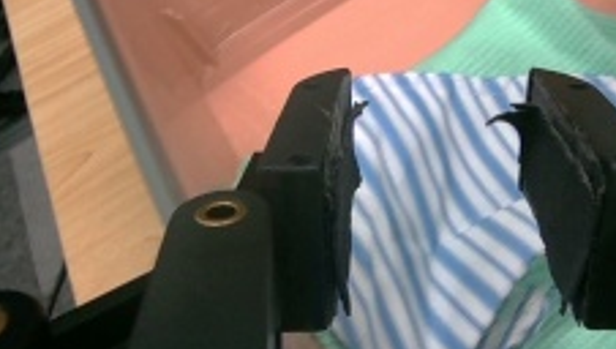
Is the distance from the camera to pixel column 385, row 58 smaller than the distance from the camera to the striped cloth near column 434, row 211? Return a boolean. False
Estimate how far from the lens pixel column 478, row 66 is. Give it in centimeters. 20.9
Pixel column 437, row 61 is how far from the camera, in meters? 0.216
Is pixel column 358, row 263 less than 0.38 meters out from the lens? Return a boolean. True
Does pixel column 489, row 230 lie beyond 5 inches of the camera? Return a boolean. True
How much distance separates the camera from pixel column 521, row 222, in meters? 0.168
